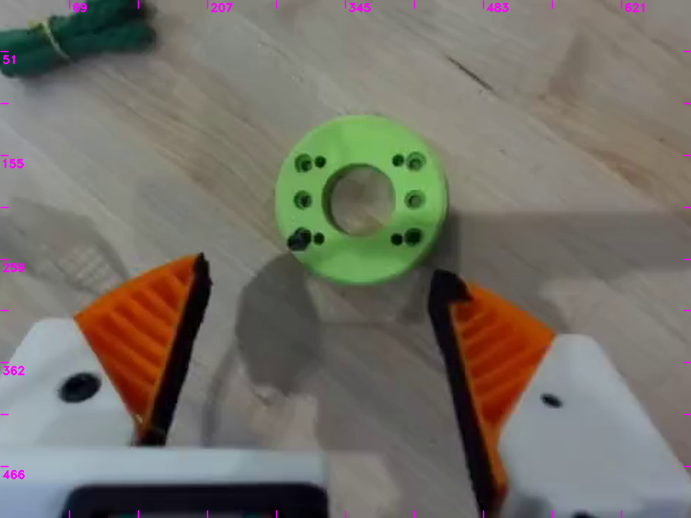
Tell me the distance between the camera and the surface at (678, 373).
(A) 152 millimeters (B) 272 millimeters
(B) 272 millimeters
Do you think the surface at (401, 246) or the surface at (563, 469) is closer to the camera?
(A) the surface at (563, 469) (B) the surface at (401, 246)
(A) the surface at (563, 469)
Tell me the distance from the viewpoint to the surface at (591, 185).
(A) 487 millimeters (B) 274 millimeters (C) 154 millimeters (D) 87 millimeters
(B) 274 millimeters
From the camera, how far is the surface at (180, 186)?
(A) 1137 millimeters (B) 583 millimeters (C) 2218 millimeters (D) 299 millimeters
(D) 299 millimeters
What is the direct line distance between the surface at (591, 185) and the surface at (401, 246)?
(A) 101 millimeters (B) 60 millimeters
(A) 101 millimeters
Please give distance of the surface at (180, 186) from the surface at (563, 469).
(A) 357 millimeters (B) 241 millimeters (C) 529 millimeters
(B) 241 millimeters
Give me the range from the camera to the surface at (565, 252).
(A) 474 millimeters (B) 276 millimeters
(B) 276 millimeters
